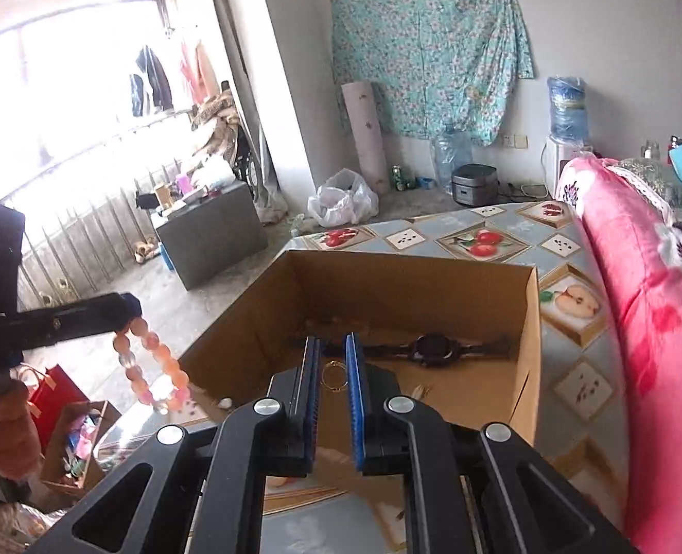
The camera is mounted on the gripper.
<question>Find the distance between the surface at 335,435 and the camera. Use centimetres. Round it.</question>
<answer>approx. 29 centimetres</answer>
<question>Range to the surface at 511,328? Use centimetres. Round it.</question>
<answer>approx. 30 centimetres</answer>
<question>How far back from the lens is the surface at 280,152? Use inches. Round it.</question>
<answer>approx. 74 inches</answer>
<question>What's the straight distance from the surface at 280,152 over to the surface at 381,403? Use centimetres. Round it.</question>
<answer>approx. 201 centimetres</answer>
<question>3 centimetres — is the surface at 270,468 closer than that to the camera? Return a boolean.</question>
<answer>false</answer>
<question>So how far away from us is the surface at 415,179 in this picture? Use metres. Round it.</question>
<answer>approx. 2.13 metres</answer>
